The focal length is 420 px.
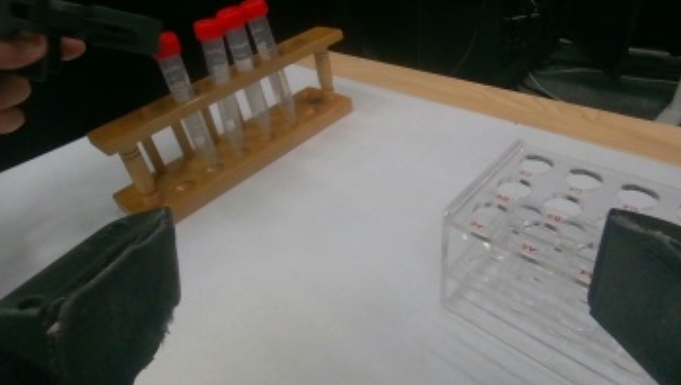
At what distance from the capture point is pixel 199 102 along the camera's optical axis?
0.33 meters

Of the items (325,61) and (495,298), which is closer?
(495,298)

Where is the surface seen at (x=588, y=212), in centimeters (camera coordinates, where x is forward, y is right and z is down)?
(19.3, 11.4, 0.9)

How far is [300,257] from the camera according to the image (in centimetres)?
29.4

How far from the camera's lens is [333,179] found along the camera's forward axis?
361 millimetres

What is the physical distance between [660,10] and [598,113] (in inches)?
69.47

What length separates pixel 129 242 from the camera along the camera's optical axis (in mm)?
71

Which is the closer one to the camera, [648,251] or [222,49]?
[648,251]

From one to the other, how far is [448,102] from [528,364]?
0.33 m

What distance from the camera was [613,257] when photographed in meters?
0.08

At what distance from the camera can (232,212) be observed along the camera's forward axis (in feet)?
1.13

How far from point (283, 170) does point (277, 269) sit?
120mm

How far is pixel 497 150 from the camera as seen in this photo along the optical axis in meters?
0.36

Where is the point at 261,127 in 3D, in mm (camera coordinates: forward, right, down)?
(398, -74, -61)

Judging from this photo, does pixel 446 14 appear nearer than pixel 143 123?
No

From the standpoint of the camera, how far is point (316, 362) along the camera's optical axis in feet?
0.75

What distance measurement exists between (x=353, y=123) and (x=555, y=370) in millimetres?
293

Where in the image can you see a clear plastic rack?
(551, 230)
